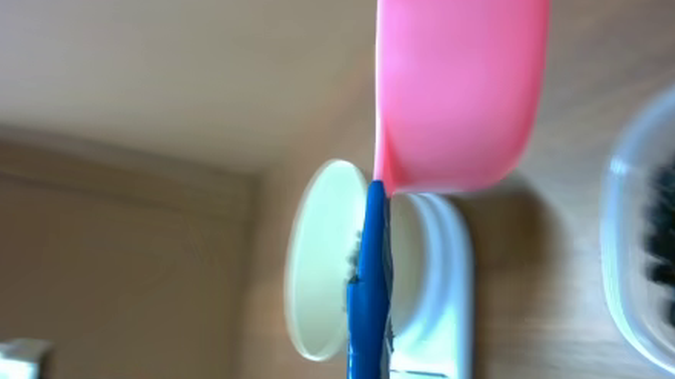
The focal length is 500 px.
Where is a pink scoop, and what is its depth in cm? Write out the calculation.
Pixel: (460, 17)
Endpoints: (376, 81), (540, 83)
Size in the image = √((540 − 376)² + (83 − 81)²) = 164 px
True size ≈ 3.7 cm
Distance = focal length × true size / size in the image = 500 × 3.7 / 164 = 11.3 cm
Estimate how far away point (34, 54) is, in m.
0.74
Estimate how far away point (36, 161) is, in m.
0.98
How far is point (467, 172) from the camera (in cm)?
12.2
